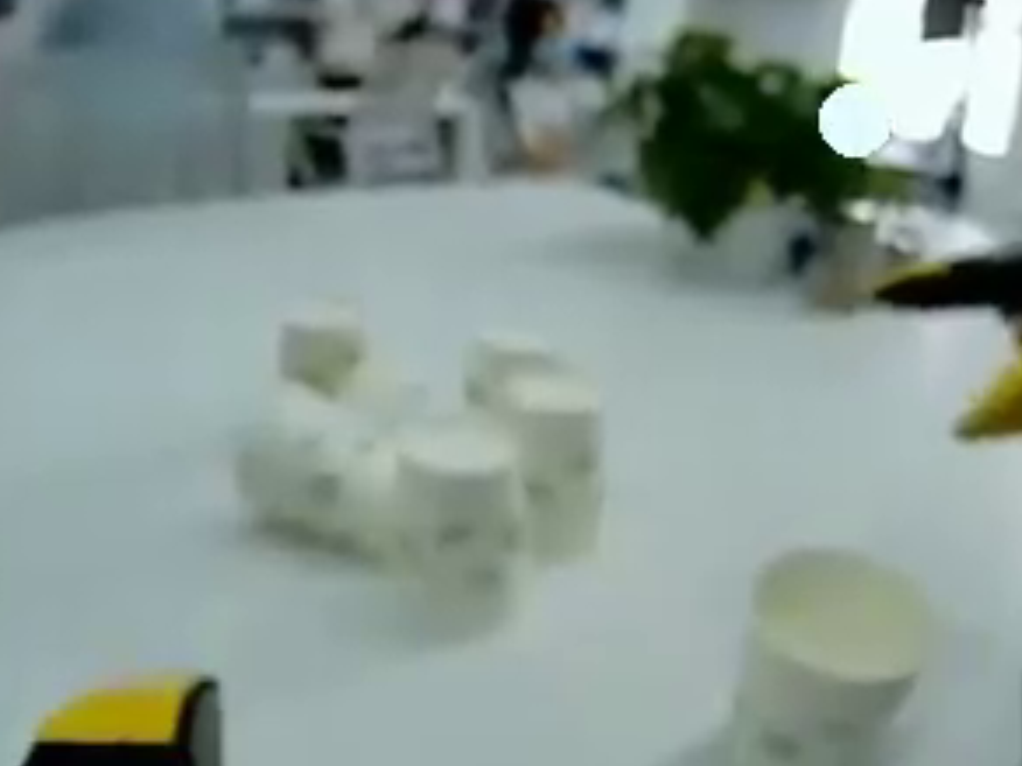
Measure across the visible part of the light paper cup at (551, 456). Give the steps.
Real size ≈ 9.3 cm
Endpoints: (551, 376), (551, 557)
Size in the image = 557 - 376 = 181 px
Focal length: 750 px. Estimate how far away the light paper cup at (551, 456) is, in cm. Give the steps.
Distance = focal length · real size / size in the image = 750 · 9.3 / 181 = 38.5 cm
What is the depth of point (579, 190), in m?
1.400
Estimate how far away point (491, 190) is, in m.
1.310
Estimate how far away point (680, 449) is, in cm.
50.5
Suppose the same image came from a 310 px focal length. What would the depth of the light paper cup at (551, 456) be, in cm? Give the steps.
Distance = focal length · real size / size in the image = 310 · 9.3 / 181 = 15.9 cm
